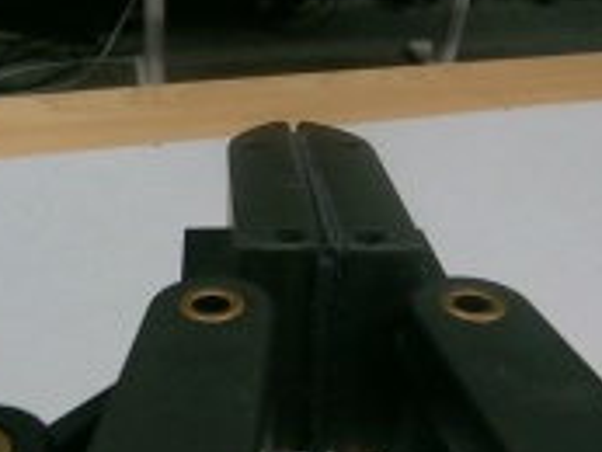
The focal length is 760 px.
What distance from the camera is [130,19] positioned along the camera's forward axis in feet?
6.527

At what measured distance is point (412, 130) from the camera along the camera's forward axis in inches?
16.50

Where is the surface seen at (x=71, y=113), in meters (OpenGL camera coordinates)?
(-0.135, 0.066, -0.434)

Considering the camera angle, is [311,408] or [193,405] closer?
[193,405]

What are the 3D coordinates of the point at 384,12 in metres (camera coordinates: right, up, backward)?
(0.254, 0.665, -2.374)

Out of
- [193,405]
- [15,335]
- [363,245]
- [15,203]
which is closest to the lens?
[193,405]

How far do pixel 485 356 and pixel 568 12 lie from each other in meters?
2.820

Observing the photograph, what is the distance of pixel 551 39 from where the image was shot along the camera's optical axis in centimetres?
241.5

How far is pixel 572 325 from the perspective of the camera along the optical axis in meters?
0.303

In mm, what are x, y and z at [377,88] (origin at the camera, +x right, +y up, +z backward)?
(48, 88, -489)

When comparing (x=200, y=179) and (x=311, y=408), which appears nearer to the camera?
(x=311, y=408)

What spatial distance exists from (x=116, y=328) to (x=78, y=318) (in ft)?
0.051

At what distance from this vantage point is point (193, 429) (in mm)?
61

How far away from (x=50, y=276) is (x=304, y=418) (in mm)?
226

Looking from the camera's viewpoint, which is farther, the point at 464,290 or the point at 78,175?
the point at 78,175

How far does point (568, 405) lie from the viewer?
0.064m

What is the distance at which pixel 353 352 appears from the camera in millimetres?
86

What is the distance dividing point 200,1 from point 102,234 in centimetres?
196.3

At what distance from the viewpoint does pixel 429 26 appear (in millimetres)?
2319

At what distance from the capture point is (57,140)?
1.340 feet

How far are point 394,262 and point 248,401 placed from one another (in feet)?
0.088

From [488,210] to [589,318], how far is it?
0.074 metres

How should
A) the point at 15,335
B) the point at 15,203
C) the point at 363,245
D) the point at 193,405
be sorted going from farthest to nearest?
the point at 15,203
the point at 15,335
the point at 363,245
the point at 193,405
